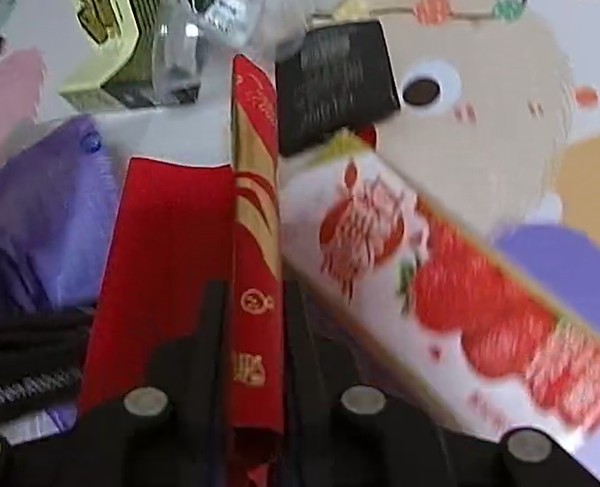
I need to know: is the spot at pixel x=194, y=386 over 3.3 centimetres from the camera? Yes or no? yes
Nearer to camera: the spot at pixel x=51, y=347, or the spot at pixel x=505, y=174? the spot at pixel x=51, y=347
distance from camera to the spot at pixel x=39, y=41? 38.3 centimetres
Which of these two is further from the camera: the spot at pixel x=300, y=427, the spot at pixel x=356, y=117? the spot at pixel x=356, y=117
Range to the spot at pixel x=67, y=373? 13.2 centimetres
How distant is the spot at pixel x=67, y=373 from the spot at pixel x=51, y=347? 0.8 centimetres
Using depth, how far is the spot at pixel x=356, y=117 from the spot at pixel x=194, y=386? 17.4 centimetres
